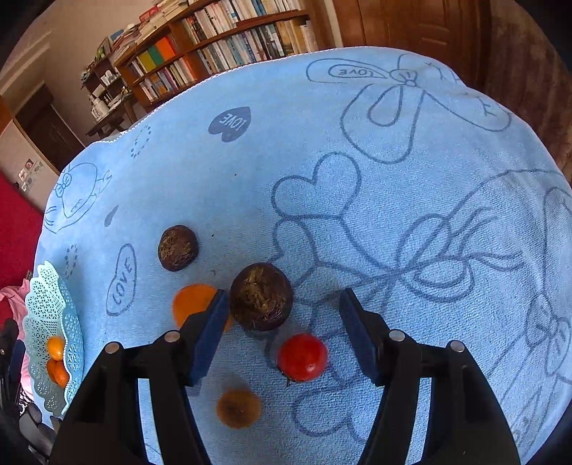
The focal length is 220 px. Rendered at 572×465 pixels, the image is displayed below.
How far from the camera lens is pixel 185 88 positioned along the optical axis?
48.04 inches

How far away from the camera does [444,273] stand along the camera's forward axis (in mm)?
115

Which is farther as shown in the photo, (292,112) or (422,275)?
(292,112)

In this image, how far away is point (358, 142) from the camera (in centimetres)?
18.1

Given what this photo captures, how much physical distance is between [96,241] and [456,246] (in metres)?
0.412

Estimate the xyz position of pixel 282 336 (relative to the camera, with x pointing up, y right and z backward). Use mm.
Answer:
(-63, -1, -128)

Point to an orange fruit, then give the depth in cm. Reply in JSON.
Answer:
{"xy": [191, 302], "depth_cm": 12.4}

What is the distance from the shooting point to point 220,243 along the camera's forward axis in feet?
0.568

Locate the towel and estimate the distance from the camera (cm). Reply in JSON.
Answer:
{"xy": [250, 179], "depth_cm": 19.4}

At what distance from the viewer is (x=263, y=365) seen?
4.79 inches

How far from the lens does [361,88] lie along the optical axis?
22.3cm

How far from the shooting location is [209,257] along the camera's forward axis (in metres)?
0.170

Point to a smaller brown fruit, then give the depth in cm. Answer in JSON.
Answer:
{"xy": [177, 247], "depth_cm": 16.2}

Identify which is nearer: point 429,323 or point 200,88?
point 429,323

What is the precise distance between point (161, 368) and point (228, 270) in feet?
0.350

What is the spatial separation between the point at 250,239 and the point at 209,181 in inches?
3.44

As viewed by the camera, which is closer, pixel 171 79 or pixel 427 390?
pixel 427 390

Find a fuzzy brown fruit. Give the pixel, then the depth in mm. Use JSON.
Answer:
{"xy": [238, 408], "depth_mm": 94}

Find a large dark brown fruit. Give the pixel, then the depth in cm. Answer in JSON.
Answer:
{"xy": [261, 296], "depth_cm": 12.1}

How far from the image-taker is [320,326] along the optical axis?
0.124 m

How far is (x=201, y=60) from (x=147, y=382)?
159.4cm

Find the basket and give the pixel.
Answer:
(42, 304)

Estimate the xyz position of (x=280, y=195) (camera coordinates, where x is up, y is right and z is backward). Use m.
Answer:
(0.033, -0.003, -0.177)
